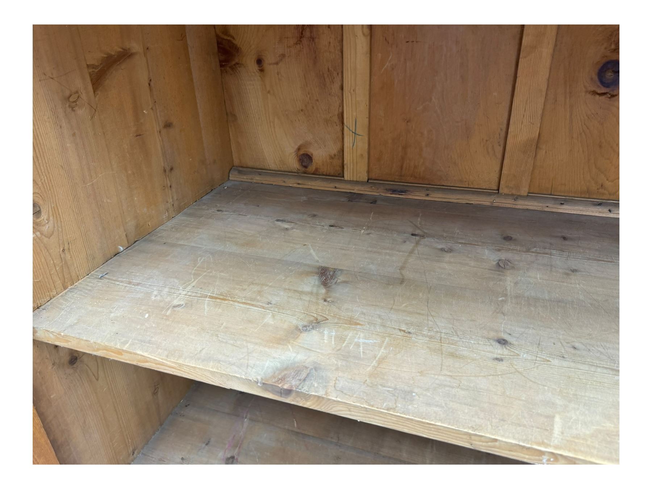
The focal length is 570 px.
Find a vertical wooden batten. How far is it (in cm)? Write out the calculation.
Location: (527, 107)
Endpoints: (513, 193), (542, 25)
Size in the image = √((542 − 513)² + (193 − 25)²) = 170 px
Physical size ≈ 26.8 cm
Depth = focal length × physical size ÷ size in the image = 570 × 26.8 ÷ 170 = 89.9 cm
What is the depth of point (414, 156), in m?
1.002
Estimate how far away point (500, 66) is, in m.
0.889
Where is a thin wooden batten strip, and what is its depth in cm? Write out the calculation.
Location: (430, 192)
Endpoints: (231, 174), (617, 210)
Size in the image = √((617 − 231)² + (210 − 174)²) = 388 px
Physical size ≈ 67.8 cm
Depth = focal length × physical size ÷ size in the image = 570 × 67.8 ÷ 388 = 99.6 cm
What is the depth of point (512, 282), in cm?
75.5
